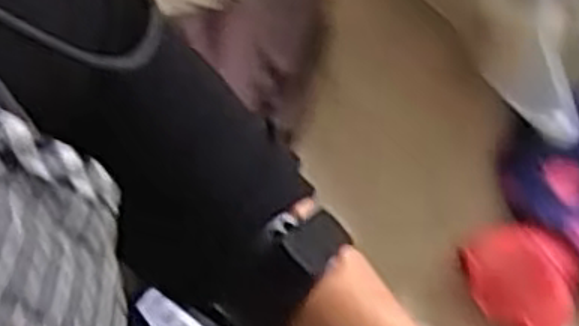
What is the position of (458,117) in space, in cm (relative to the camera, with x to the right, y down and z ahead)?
(11.5, -3.1, 63.1)

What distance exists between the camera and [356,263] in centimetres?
41.4

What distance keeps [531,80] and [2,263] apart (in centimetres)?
39.2

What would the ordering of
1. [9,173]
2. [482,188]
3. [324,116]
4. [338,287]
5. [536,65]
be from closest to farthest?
[9,173]
[338,287]
[536,65]
[482,188]
[324,116]

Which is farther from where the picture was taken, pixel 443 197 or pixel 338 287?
pixel 443 197

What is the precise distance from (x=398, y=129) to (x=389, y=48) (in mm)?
60

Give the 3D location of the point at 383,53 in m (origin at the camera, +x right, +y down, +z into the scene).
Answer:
(0.067, -0.079, 0.666)

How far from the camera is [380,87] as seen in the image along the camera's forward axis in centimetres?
66.3

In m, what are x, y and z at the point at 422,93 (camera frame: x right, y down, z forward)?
(0.093, -0.048, 0.647)

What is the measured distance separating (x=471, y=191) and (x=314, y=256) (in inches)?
9.26

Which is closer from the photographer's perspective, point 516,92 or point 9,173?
point 9,173

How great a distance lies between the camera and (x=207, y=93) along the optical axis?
432mm

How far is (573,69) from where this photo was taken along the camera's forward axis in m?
0.58

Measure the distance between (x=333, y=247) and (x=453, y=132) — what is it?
238 mm

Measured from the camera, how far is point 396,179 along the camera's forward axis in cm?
64.0

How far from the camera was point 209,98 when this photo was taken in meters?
0.43

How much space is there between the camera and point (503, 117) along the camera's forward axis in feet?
2.00

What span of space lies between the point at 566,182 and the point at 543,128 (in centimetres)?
4.8

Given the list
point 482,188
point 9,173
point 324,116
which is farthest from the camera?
point 324,116

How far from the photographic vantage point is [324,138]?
2.201 ft

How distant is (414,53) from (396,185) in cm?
9.5

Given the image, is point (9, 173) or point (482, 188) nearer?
point (9, 173)

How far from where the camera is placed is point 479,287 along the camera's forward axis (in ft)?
1.85
